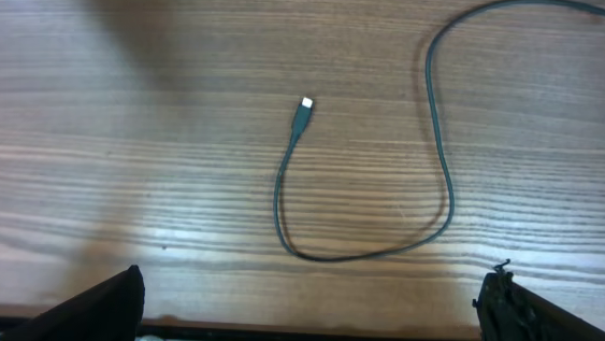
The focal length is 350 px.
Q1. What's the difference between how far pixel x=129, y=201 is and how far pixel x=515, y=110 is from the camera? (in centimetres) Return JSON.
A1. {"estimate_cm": 6.4}

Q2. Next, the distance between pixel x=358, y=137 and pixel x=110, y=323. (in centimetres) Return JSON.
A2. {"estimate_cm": 25.0}

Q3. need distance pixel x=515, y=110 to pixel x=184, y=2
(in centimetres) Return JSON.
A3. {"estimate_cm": 28.5}

